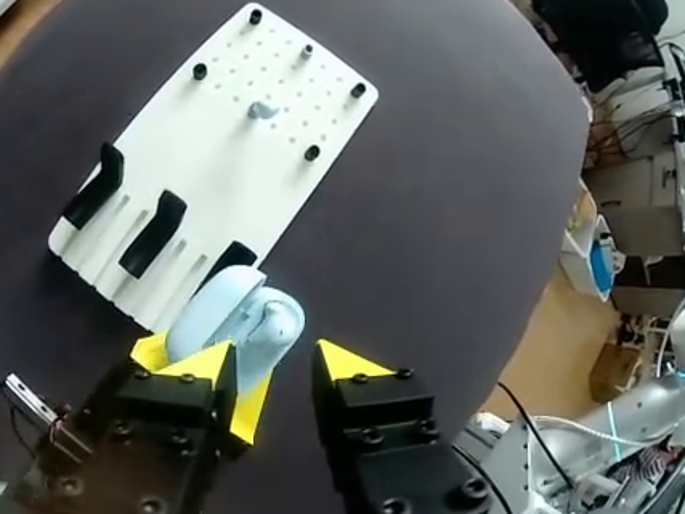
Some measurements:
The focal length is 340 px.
closer to camera: the point at 137,249 or the point at 342,228? Format: JSON
Answer: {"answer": "point at 137,249"}
What's the depth of the point at 247,509 in this frame? [inches] Roughly is fine. Format: JSON
Answer: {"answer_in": 11}
What's the range from the camera to the point at 153,421? [inches] Roughly is fine. Format: JSON
Answer: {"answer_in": 3}
Tell me if the point at 135,265 is nearer to the camera than 11 in. Format: JSON
Answer: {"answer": true}
What's farther from the viewpoint: the point at 207,73 or the point at 449,365? Format: JSON
Answer: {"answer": "point at 449,365"}
Between the point at 247,509 and the point at 207,73, what's the distance? [inches] Roughly is fine. Format: JSON
Answer: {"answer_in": 17}
